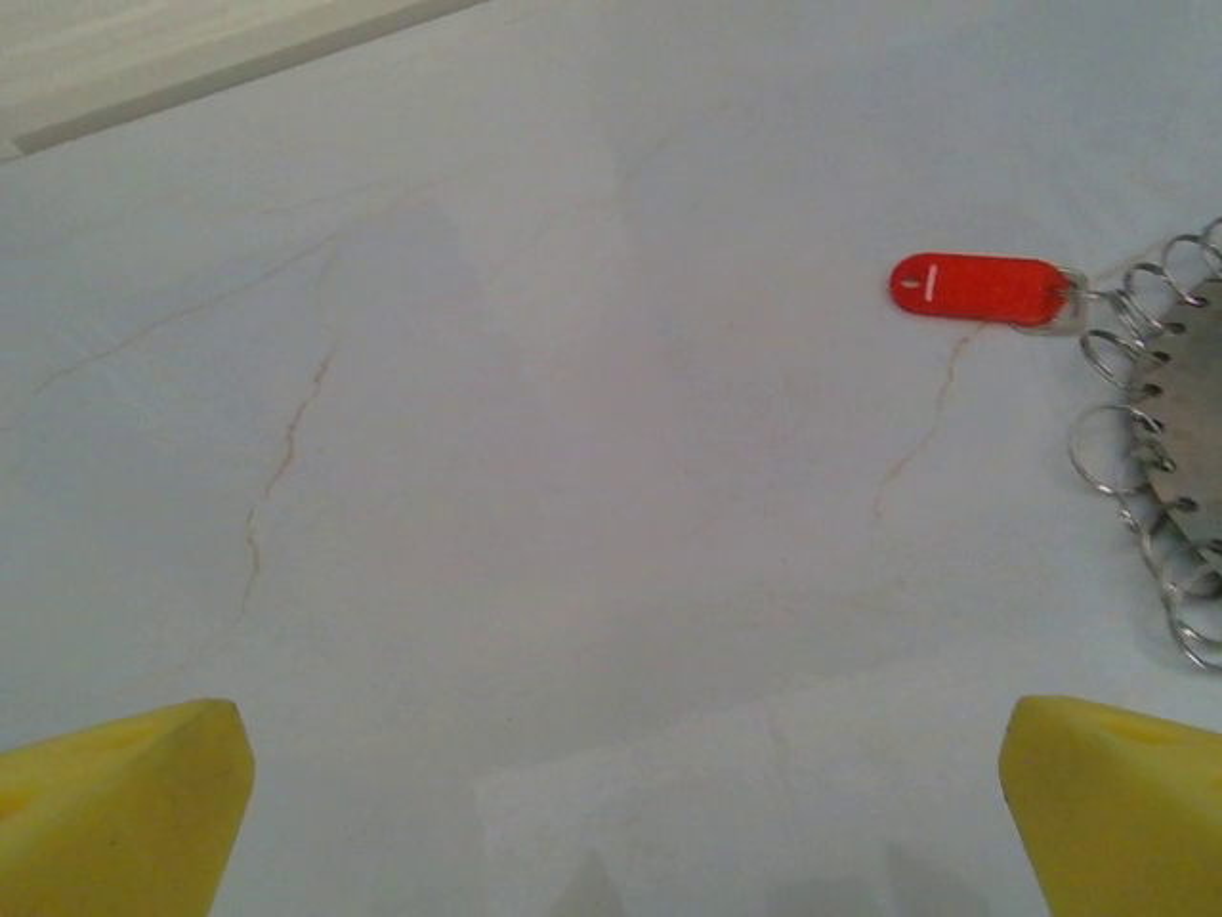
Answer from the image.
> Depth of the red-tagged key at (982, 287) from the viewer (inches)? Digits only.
8.5
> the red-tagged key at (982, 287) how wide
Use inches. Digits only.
0.7
